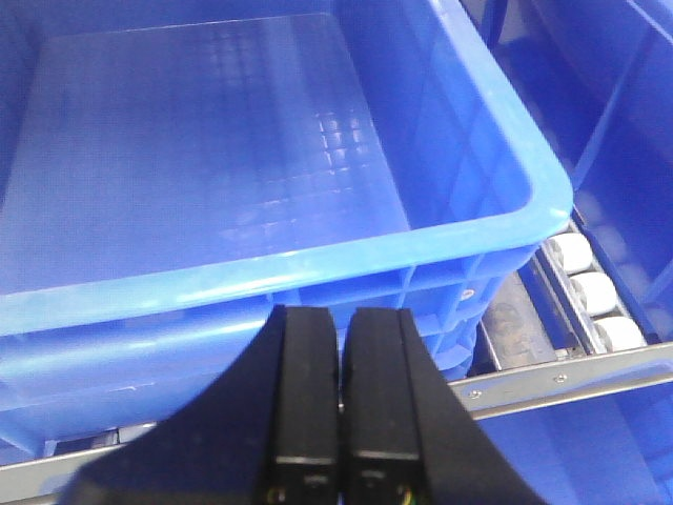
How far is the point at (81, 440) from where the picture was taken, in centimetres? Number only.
29.5
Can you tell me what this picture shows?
A dark gripper is held over an empty blue plastic bin that sits by a metal frame with a row of pale rollers.
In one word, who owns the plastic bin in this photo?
Unknown
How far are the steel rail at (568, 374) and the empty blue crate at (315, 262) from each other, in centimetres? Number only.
21.3
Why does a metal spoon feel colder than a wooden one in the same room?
Metal conducts heat away from your hand faster than wood does.
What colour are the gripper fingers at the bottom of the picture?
The gripper fingers are black.
